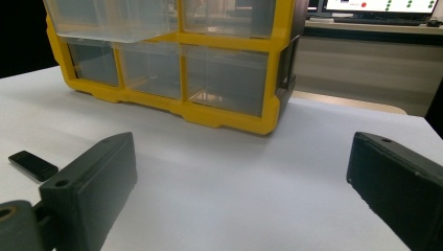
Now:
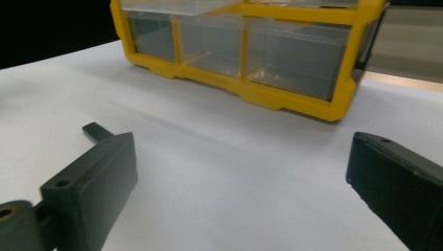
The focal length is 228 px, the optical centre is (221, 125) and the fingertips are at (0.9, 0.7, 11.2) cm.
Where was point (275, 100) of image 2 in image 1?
[215, 119]
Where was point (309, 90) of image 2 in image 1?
[244, 108]
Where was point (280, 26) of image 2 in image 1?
[213, 53]
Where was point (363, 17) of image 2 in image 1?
[275, 45]
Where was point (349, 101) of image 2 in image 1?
[277, 116]
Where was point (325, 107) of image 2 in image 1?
[257, 122]
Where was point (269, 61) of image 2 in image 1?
[209, 84]
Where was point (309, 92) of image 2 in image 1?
[244, 110]
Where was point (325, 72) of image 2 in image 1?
[255, 92]
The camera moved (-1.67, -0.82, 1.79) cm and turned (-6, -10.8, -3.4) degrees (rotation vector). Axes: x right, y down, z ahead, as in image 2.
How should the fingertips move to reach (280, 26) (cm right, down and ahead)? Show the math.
Same point in image 1: (213, 53)
Lens distortion: small
Corrected for the turn = (213, 53) rotated by (6, 10.8, 3.4) degrees = (262, 25)
Shift in x = 262 - 280 = -18 px
Pixels from centre = 262 - 221 = 41 px
Depth = (focal length * move right - pixels from centre * move ahead) / shift = (228 * (-1.67) - 41 * 1.79) / (-18) = (-380.76 - 73.39) / (-18) = -454.15 / (-18) = 25.2 cm
Right of the camera = (x - centre x) * depth / focal length = (280 - 221) * 25.2 / 228 = 6.5 cm
Down from the camera = (y - centre y) * depth / focal length = (26 - 125) * 25.2 / 228 = -10.9 cm
Offset = (right, down, depth) - fingertips = (6.5, -10.9, 25.2) - (0.9, 0.7, 11.2) = (5.6, -11.6, 14.0) cm
Would closing now pinch that exact spot? no
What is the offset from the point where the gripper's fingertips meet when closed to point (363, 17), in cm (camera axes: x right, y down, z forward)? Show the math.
Same point in image 1: (275, 45)
Lens distortion: small
Corrected for the turn = (275, 45) rotated by (6, 10.8, 3.4) degrees = (333, 15)
Shift in x = 333 - 363 = -30 px
Pixels from centre = 333 - 221 = 112 px
Depth = (focal length * move right - pixels from centre * move ahead) / shift = (228 * (-1.67) - 112 * 1.79) / (-30) = (-380.76 - 200.48) / (-30) = -581.24 / (-30) = 19.4 cm
Right of the camera ~ 12.2 cm
Down from the camera ~ -9.3 cm
Offset = (right, down, depth) - fingertips = (12.2, -9.3, 19.4) - (0.9, 0.7, 11.2) = (11.3, -10.0, 8.2) cm
Would closing now pinch that exact spot? no
